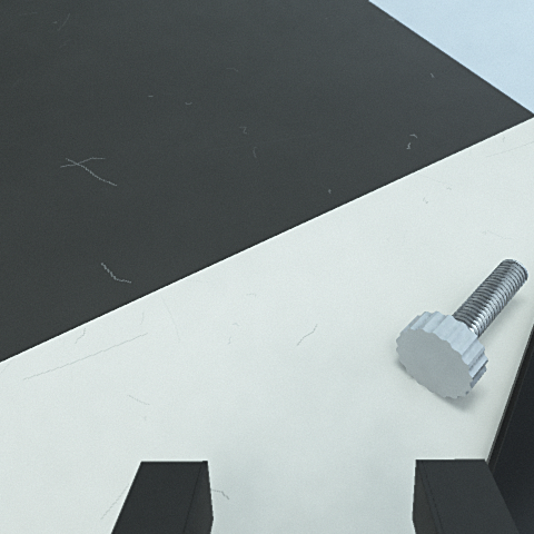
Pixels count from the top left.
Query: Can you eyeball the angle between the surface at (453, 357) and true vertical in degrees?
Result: 0
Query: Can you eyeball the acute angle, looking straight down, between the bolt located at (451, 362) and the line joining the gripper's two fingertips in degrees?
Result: 48
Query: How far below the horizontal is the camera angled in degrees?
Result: 47
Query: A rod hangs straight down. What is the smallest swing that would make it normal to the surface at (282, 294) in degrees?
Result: 0
